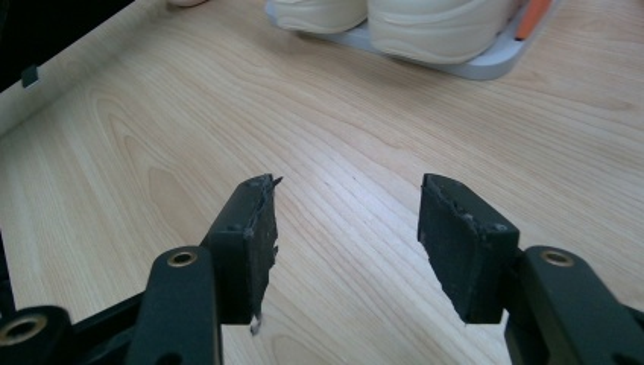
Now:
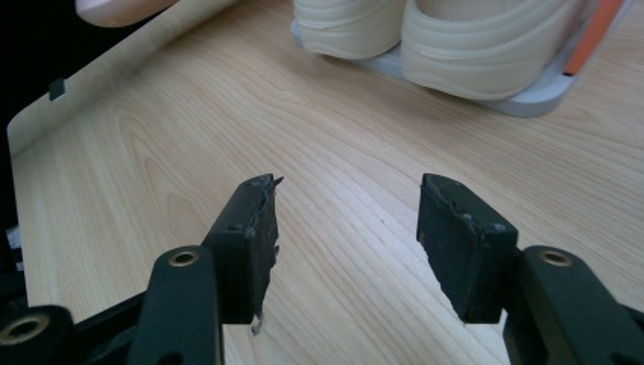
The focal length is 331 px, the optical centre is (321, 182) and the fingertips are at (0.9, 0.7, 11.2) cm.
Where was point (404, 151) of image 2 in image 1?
[374, 115]
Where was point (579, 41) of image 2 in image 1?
[528, 9]
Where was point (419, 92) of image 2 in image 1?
[386, 62]
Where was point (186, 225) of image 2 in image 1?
[167, 195]
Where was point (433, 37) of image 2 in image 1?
[395, 2]
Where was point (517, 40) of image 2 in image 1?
[469, 4]
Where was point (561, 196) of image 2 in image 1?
[513, 146]
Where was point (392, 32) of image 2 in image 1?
[360, 7]
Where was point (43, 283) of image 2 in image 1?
[25, 259]
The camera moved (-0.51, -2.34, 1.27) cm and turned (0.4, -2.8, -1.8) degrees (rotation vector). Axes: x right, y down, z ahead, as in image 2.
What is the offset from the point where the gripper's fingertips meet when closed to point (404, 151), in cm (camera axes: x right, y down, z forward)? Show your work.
Match in image 1: (374, 115)
Lens distortion: small
Corrected for the turn = (374, 115) rotated by (-0.4, 2.8, 1.8) degrees = (393, 119)
Disparity in y = 119 - 151 = -32 px
Pixels from centre = 119 - 182 = -63 px
Depth = (focal length * move down - pixels from centre * move ahead) / disparity = (331 * (-2.34) - (-63) * 1.27) / (-32) = (-774.54 - (-80.01)) / (-32) = -694.53 / (-32) = 21.7 cm
Right of the camera = (x - centre x) * depth / focal length = (404 - 321) * 21.7 / 331 = 5.4 cm
Down from the camera = (y - centre y) * depth / focal length = (151 - 182) * 21.7 / 331 = -2.0 cm
From the fingertips = (right, down, depth) - fingertips = (5.4, -2.0, 21.7) - (0.9, 0.7, 11.2) = (4.5, -2.7, 10.5) cm
Between the fingers? no
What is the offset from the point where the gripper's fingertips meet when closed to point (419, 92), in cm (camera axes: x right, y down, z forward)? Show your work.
Match in image 1: (386, 62)
Lens distortion: small
Corrected for the turn = (386, 62) rotated by (-0.4, 2.8, 1.8) degrees = (407, 66)
Disparity in y = 66 - 92 = -26 px
Pixels from centre = 66 - 182 = -116 px
Depth = (focal length * move down - pixels from centre * move ahead) / disparity = (331 * (-2.34) - (-116) * 1.27) / (-26) = (-774.54 - (-147.32)) / (-26) = -627.22 / (-26) = 24.1 cm
Right of the camera = (x - centre x) * depth / focal length = (419 - 321) * 24.1 / 331 = 7.1 cm
Down from the camera = (y - centre y) * depth / focal length = (92 - 182) * 24.1 / 331 = -6.6 cm
From the fingertips = (right, down, depth) - fingertips = (7.1, -6.6, 24.1) - (0.9, 0.7, 11.2) = (6.2, -7.3, 12.9) cm
Between the fingers? no
